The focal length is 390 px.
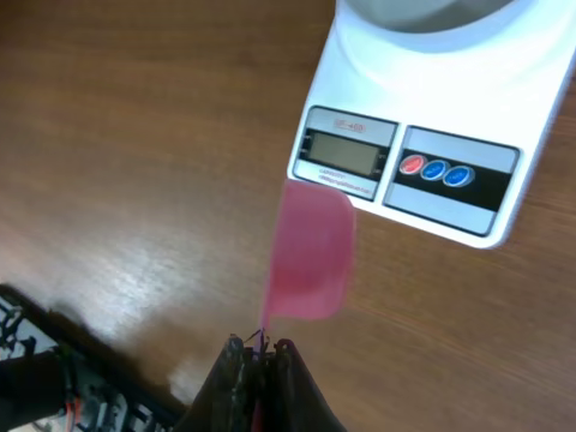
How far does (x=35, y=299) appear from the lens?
0.47 metres

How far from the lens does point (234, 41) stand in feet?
1.20

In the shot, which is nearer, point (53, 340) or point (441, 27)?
point (441, 27)

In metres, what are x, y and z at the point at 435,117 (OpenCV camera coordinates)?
(0.094, -0.064, 0.255)

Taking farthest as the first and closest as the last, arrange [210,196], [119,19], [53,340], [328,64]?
[119,19] → [53,340] → [210,196] → [328,64]

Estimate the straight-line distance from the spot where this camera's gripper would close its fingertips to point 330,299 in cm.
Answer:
2.5

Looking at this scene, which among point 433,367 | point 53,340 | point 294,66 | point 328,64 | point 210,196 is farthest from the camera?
point 53,340

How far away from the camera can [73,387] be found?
36.9cm

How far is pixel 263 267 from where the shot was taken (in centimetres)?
32.7

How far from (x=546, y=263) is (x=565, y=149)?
7.0 cm

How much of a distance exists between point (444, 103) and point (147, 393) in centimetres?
35.6

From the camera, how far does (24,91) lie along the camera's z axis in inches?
20.64

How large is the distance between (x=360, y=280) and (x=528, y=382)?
0.12 meters

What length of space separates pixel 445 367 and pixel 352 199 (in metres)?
0.13

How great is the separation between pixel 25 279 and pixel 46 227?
76mm

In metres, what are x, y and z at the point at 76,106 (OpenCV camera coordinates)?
(-0.262, -0.136, 0.466)

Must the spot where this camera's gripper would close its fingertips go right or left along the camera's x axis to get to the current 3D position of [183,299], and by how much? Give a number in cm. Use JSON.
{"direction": "left", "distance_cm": 9.4}

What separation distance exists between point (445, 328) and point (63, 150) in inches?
18.27

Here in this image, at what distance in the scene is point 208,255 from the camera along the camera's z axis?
35.4cm

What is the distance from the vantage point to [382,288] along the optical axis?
0.926 feet

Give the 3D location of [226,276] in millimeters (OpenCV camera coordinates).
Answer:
(-55, 54, 343)

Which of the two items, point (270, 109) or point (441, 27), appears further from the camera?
point (270, 109)

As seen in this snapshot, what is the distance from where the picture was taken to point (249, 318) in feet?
1.08

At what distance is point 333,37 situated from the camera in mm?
292

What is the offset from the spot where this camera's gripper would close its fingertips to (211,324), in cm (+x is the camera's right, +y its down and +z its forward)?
(-6.3, 6.2, 25.1)

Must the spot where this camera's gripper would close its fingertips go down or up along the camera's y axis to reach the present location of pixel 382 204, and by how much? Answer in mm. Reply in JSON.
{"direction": "up", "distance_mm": 43}

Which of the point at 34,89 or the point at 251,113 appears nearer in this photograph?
the point at 251,113
